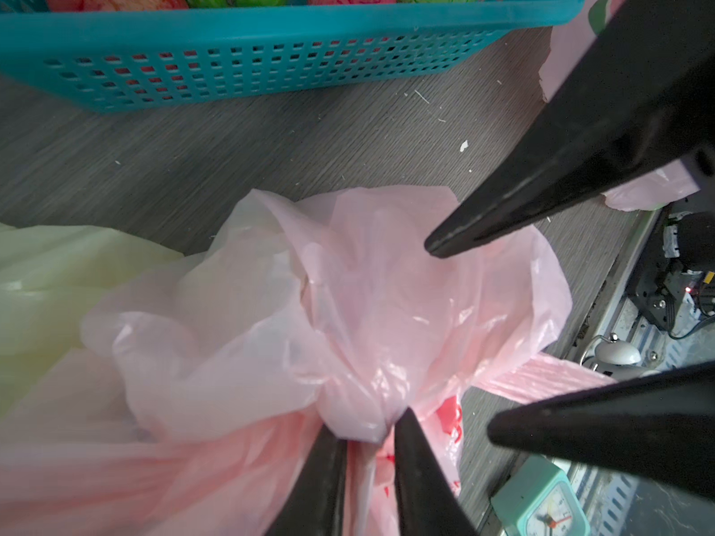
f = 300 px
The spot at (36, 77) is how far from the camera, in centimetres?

about 13.3 centimetres

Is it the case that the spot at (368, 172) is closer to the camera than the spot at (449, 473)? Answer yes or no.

no

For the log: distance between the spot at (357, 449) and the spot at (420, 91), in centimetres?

about 26.7 centimetres

